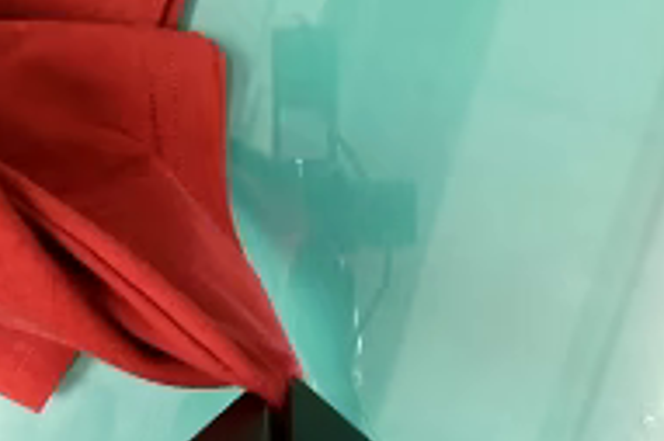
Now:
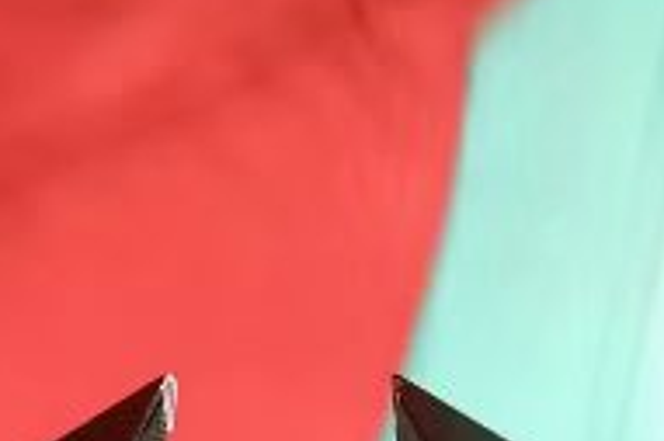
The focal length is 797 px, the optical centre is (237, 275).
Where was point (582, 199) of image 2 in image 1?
out of view
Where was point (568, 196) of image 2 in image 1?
out of view
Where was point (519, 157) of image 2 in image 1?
out of view
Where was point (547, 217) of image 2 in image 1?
out of view
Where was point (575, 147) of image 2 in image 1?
out of view
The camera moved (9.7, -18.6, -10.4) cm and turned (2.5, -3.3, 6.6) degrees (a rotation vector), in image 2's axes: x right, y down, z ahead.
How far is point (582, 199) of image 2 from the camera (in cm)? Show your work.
Same point in image 1: out of view, so can't triangulate
Depth ≈ 34.8 cm
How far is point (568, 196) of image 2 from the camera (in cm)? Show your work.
Same point in image 1: out of view, so can't triangulate
Depth ≈ 34.8 cm
